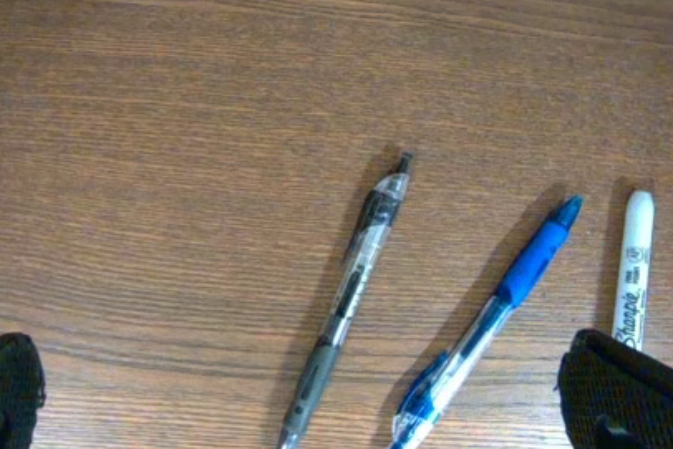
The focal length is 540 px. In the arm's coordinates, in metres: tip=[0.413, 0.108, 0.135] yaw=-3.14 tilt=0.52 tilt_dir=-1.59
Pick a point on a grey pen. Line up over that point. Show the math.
Grey pen: pixel (348, 292)
Where the gripper would land: (301, 265)
Error right in the image ≈ 0.021 m
Error up in the image ≈ -0.010 m
Image right, in the arm's axes = (cos(yaw), sin(yaw)) = (cos(-3.14), sin(-3.14)) = (-1.000, -0.002)
Image up, in the arm's axes = (-sin(yaw), cos(yaw)) = (0.002, -1.000)
Move = error right × image right + error up × image up = 0.021 × (-1.000, -0.002) + (-0.010) × (0.002, -1.000) = (-0.021, 0.010) m
New position = tip + move = (0.413, 0.108) + (-0.021, 0.010) = (0.392, 0.118) m
Length of the move = √((-0.021)² + 0.010²) = 0.023 m
Lined up to begin with (within 0.02 m)? 0.023 ≥ 0.02, so no
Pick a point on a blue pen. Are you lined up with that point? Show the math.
Blue pen: pixel (491, 318)
Where the gripper would land: (301, 265)
Error right in the image ≈ 0.083 m
Error up in the image ≈ -0.021 m
Image right, in the arm's axes = (cos(yaw), sin(yaw)) = (cos(-3.14), sin(-3.14)) = (-1.000, -0.002)
Image up, in the arm's axes = (-sin(yaw), cos(yaw)) = (0.002, -1.000)
Move = error right × image right + error up × image up = 0.083 × (-1.000, -0.002) + (-0.021) × (0.002, -1.000) = (-0.083, 0.021) m
New position = tip + move = (0.413, 0.108) + (-0.083, 0.021) = (0.330, 0.129) m
Length of the move = √((-0.083)² + 0.021²) = 0.086 m
Lined up (within 0.02 m)? 0.086 ≥ 0.02, so no
